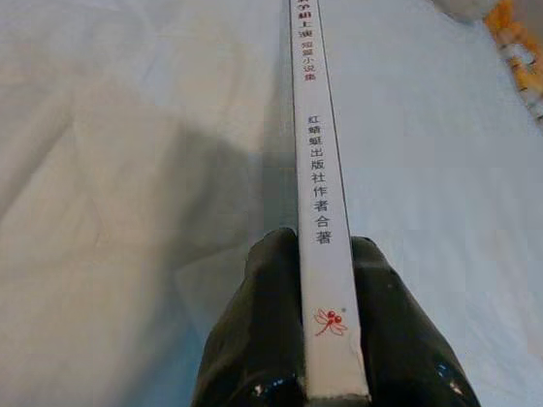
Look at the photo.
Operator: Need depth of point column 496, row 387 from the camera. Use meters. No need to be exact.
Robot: 0.29
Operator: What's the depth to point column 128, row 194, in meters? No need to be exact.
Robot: 0.24
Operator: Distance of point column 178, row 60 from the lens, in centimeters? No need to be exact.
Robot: 33
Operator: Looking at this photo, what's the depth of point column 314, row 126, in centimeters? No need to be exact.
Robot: 9
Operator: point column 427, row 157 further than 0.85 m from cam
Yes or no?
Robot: no
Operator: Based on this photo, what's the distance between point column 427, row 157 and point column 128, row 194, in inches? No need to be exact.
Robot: 13
